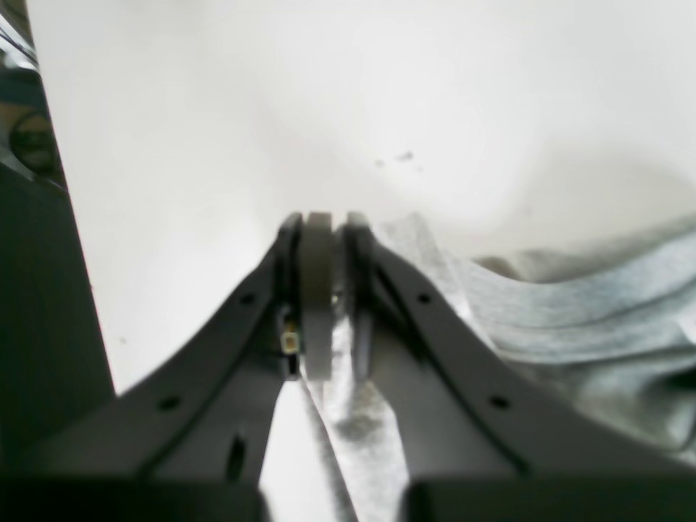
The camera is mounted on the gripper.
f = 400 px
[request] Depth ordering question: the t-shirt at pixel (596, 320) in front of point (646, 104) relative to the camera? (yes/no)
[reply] Yes
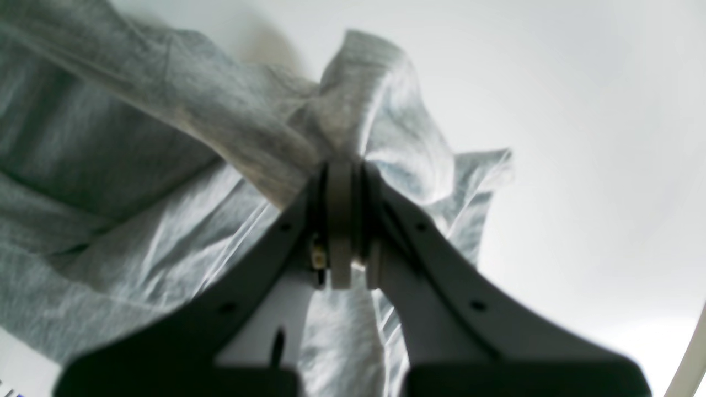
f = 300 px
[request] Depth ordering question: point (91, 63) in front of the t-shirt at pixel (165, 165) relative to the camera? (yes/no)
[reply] Yes
